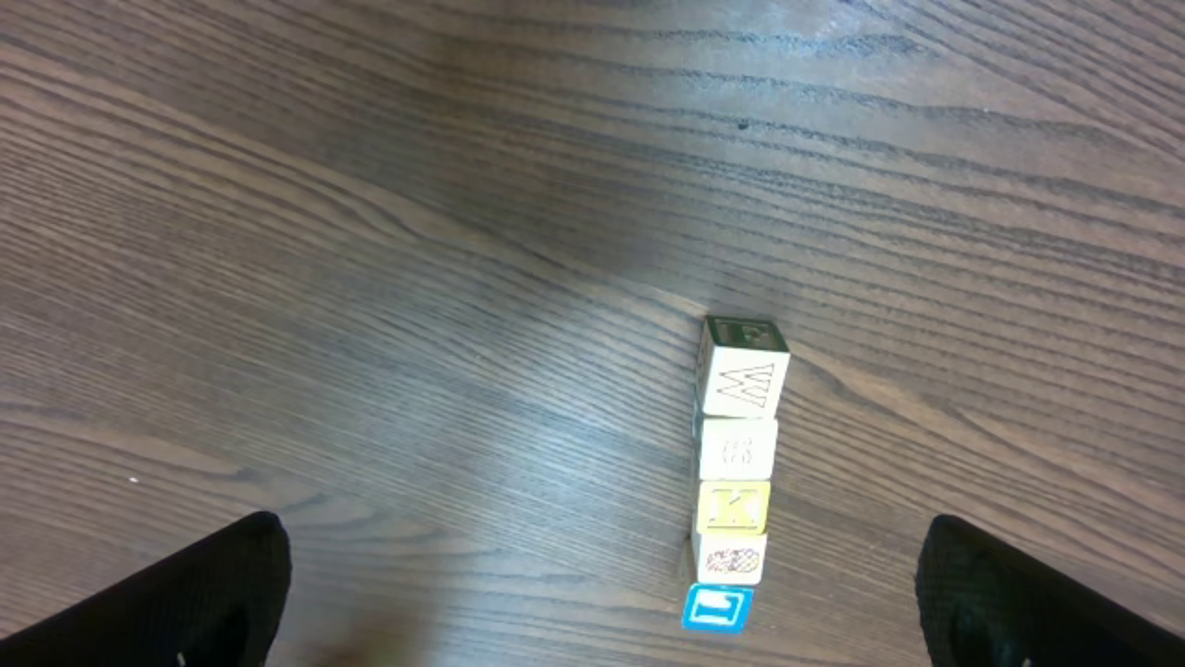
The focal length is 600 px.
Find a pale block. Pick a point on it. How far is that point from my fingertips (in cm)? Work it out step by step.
Where the fingertips would meet: pixel (589, 547), depth ≈ 9.5 cm
Pale block: pixel (743, 345), depth ≈ 23.2 cm
Forward = object depth - fingertip depth = 23.2 - 9.5 = 13.7 cm
Right of the fingertips ≈ 5.8 cm
Down from the fingertips ≈ -2.9 cm
Straight-line distance = √(forward² + right² + down²) = √(13.7² + 5.8² + (-2.9)²) = 15.2 cm
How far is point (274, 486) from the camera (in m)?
0.302
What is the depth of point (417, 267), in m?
0.250
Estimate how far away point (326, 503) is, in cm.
30.5
